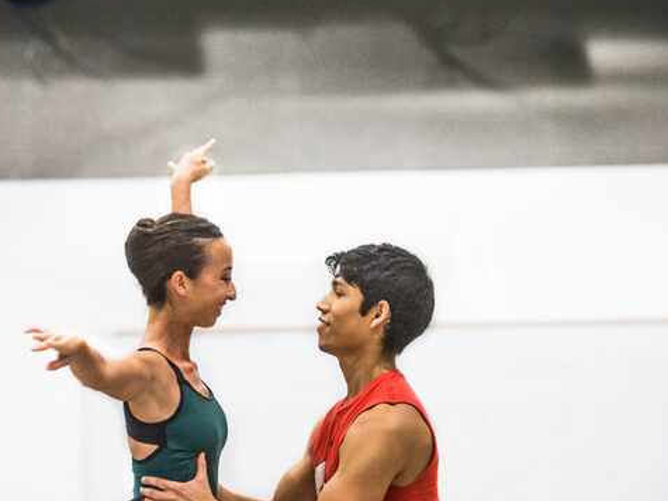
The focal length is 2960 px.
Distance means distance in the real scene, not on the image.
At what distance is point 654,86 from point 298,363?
6.26ft

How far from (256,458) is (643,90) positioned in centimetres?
218

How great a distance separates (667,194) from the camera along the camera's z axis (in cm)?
1123

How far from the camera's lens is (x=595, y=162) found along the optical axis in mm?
11579

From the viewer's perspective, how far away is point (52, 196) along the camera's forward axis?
1118 centimetres

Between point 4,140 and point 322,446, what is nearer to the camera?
point 322,446

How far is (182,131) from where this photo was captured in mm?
11547

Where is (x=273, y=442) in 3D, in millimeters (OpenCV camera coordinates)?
(-221, 700, 10817)

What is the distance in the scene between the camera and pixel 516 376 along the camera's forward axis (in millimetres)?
10908

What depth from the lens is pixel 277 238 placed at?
11069 millimetres

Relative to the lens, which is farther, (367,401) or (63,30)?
(63,30)

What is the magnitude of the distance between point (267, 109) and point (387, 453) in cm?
599

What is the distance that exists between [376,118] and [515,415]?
4.59 feet

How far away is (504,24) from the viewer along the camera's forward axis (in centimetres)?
1156

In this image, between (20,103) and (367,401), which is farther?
(20,103)

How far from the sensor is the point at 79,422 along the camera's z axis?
36.1ft

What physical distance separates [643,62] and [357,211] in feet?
4.47

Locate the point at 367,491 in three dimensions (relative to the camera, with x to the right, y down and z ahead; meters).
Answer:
(0.06, 0.46, 5.66)

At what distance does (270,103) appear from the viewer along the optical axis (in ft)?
38.0

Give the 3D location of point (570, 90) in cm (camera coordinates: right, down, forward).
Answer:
(92, -62, 1157)

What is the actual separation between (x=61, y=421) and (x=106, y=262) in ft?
2.02
